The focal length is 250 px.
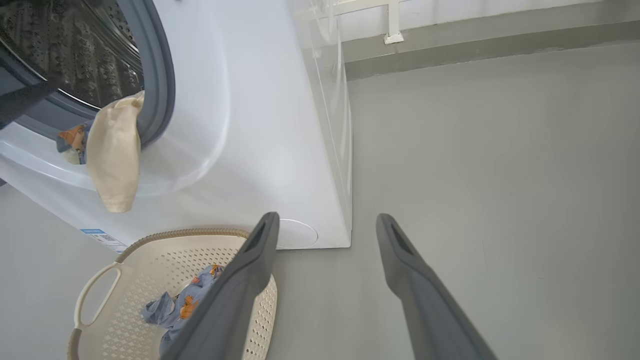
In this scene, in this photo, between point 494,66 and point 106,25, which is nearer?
point 106,25

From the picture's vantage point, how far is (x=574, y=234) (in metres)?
0.394

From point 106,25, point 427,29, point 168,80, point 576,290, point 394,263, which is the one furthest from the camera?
point 427,29

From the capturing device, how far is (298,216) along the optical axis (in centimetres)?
39.2

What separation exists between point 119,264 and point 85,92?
11.57 inches

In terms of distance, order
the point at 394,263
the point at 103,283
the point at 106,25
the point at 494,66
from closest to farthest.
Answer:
the point at 394,263 → the point at 103,283 → the point at 106,25 → the point at 494,66

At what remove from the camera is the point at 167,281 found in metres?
0.479

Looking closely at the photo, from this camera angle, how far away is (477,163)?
0.542 m

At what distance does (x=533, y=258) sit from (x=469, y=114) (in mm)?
416

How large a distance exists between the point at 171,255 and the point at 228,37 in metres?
0.420

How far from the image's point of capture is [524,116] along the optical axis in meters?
0.607

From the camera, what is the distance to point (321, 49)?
0.954 feet

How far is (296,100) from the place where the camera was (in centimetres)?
24.0

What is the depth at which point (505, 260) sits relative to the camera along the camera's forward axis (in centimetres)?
39.5

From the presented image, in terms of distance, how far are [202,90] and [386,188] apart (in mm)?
415

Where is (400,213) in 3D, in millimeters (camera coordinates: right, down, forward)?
(166, 68, 501)

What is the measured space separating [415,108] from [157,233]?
0.728 meters

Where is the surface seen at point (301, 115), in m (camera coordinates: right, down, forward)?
(-0.018, -0.065, 0.253)

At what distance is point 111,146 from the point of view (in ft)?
0.945

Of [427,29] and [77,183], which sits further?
[427,29]

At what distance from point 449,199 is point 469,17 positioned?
0.840 m

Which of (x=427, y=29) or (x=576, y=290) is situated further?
(x=427, y=29)

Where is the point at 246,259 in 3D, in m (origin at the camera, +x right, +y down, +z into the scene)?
(-0.022, 0.024, 0.074)
